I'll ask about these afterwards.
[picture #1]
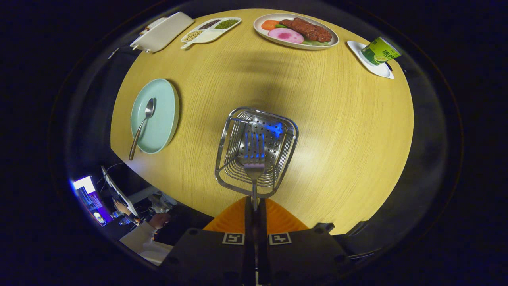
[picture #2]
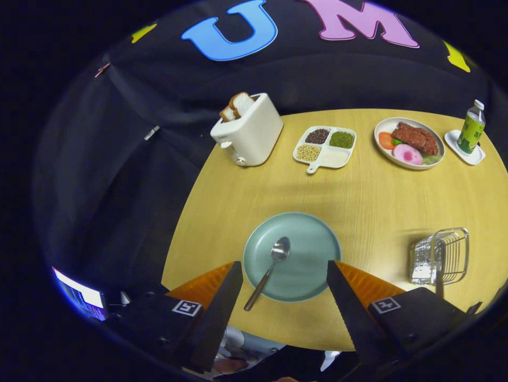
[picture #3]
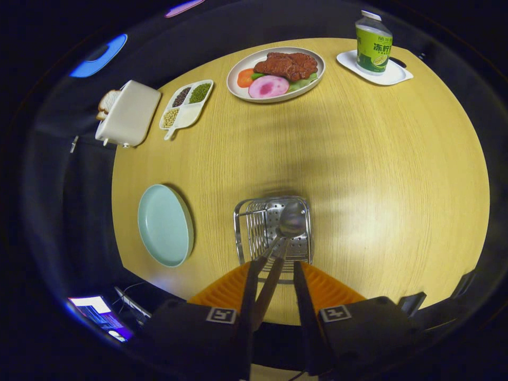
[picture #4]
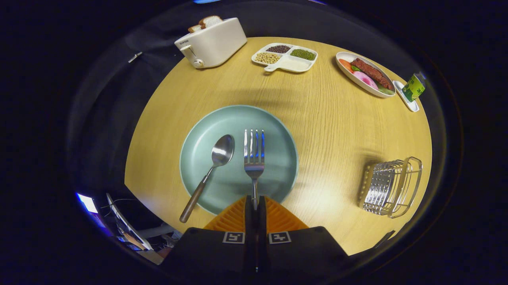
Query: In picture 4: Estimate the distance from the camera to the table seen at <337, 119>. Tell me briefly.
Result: Approximately 21 centimeters.
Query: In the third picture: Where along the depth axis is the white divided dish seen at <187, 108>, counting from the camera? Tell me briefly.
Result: About 36 centimeters from the camera.
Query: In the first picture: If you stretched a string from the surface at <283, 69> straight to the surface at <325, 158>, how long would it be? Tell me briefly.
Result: Around 21 centimeters, point to point.
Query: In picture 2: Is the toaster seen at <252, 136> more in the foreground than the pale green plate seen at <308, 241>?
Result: Nope.
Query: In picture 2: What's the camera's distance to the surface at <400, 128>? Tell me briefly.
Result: Roughly 33 centimeters from the viewpoint.
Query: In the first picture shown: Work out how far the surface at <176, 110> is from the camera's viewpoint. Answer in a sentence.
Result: It's about 22 centimeters away.
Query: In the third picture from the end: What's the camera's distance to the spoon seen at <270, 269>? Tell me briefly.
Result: Roughly 31 centimeters.
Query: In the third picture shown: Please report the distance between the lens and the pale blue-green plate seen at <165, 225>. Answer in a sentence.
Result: The depth is 36 centimeters.
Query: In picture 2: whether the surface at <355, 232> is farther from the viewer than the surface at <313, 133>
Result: Nope.
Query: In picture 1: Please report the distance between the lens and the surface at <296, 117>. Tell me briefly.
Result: Around 21 centimeters.
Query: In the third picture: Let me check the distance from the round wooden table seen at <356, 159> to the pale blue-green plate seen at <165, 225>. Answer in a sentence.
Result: That's roughly 41 centimeters.
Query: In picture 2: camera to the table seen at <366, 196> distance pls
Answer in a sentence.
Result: It's 31 centimeters away.
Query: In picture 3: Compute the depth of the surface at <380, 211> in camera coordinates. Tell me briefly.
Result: Approximately 19 centimeters.
